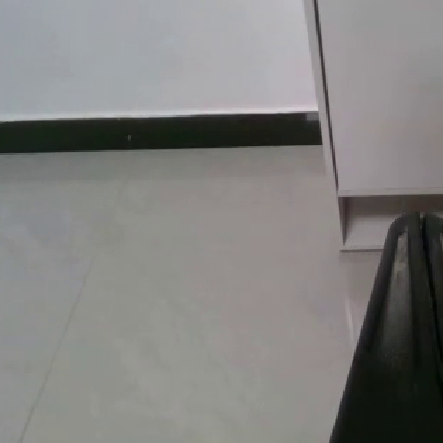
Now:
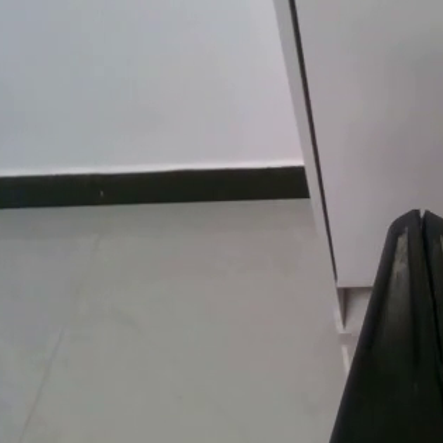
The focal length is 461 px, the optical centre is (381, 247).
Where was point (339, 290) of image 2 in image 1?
[340, 200]
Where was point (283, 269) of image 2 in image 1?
[291, 200]
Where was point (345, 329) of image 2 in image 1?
[345, 245]
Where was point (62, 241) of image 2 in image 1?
[95, 178]
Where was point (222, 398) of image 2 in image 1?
[241, 301]
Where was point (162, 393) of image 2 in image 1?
[188, 297]
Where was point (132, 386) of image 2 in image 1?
[162, 292]
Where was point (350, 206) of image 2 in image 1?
[353, 109]
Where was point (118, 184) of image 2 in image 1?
[145, 129]
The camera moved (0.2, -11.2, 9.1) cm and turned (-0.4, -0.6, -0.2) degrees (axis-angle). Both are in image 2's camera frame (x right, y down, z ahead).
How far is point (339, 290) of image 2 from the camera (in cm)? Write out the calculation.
Same point in image 1: (340, 200)
Lens distortion: small
Without the rotation = (340, 200) rotated by (0.4, 0.6, 0.2) degrees = (345, 197)
Shift in y = 197 − 290 = -93 px
Pixels from centre = 197 − 247 = -50 px
Depth = (focal length × move down − pixels from centre × move ahead) / shift = (461 × (-11.2) − (-50) × 9.1) / (-93) = (-5163.2 − (-455)) / (-93) = -4708.2 / (-93) = 50.6 cm
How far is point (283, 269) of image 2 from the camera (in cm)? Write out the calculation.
Same point in image 1: (291, 200)
Lens distortion: small
Without the rotation = (291, 200) rotated by (0.4, 0.6, 0.2) degrees = (296, 197)
Shift in y = 197 − 269 = -72 px
Pixels from centre = 197 − 247 = -50 px
Depth = (focal length × move down − pixels from centre × move ahead) / shift = (461 × (-11.2) − (-50) × 9.1) / (-72) = (-5163.2 − (-455)) / (-72) = -4708.2 / (-72) = 65.4 cm
